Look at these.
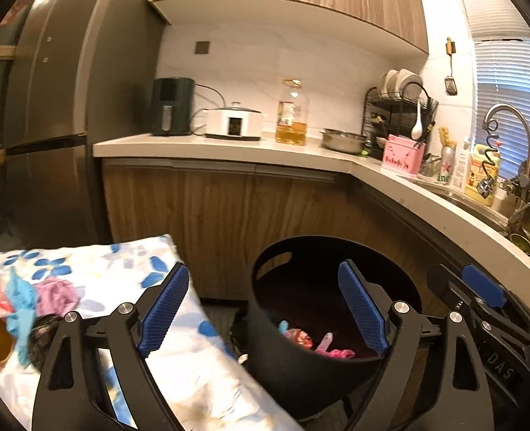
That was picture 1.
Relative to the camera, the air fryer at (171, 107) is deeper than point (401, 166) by 8 inches.
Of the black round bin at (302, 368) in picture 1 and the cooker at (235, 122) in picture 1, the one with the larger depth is the cooker.
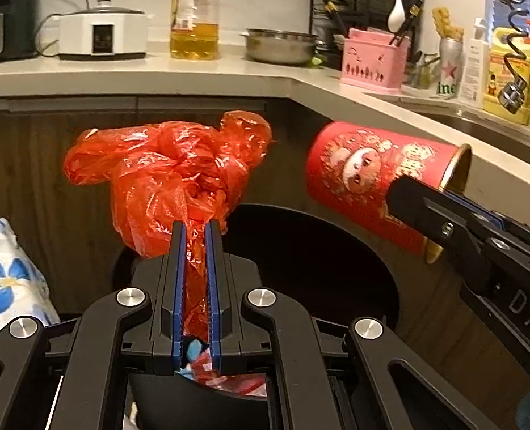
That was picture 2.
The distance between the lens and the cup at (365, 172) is 7 inches.
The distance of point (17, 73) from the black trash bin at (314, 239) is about 25 inches.
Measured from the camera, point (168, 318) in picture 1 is 3 inches away.
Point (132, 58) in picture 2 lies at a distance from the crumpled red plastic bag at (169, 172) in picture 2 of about 34 inches.
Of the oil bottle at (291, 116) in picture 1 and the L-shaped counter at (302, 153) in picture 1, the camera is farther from the oil bottle.
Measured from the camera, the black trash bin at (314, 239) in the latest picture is 14 inches away.
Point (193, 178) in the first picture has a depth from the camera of 28 inches.
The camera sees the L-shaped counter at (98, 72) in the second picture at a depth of 23 inches.
